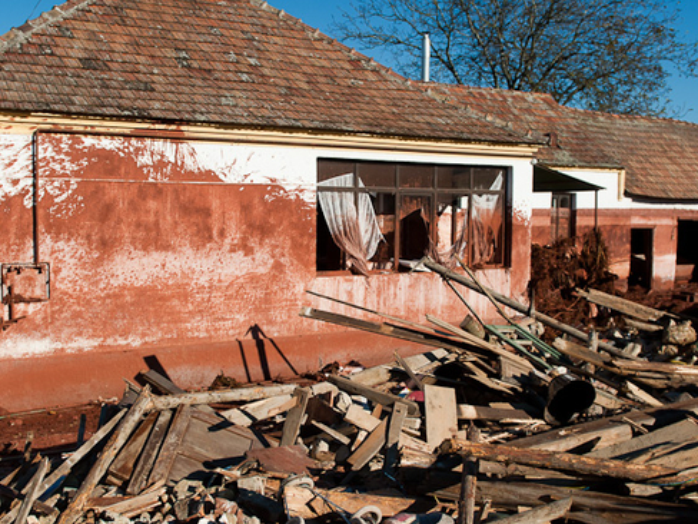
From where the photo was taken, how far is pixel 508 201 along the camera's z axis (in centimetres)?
1113

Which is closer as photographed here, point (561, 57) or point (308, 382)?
point (308, 382)

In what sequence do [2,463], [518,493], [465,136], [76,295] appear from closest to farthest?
[518,493] → [2,463] → [76,295] → [465,136]

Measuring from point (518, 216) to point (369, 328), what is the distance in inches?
172

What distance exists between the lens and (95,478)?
545cm

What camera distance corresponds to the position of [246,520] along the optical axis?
16.7 ft

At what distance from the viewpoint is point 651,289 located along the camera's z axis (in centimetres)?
1687

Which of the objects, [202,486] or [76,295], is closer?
[202,486]

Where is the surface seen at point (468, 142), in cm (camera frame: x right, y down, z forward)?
(184, -184, 1039)

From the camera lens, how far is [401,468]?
18.8 ft

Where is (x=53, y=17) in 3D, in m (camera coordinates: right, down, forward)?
(-4.07, -3.36, 9.15)

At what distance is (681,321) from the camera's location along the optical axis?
11132 mm

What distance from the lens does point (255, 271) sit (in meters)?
9.30

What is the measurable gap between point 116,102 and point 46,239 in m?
1.90

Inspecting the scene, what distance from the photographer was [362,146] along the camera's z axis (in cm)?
977

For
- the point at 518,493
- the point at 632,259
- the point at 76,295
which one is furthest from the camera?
the point at 632,259

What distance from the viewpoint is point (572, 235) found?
15.9 meters

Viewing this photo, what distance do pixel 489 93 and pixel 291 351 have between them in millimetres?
10203

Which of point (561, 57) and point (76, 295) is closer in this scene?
point (76, 295)

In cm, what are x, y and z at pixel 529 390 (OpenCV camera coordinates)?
(196, 139, 732)

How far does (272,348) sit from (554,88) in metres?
19.9

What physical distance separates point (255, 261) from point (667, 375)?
213 inches

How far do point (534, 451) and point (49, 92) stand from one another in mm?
6782
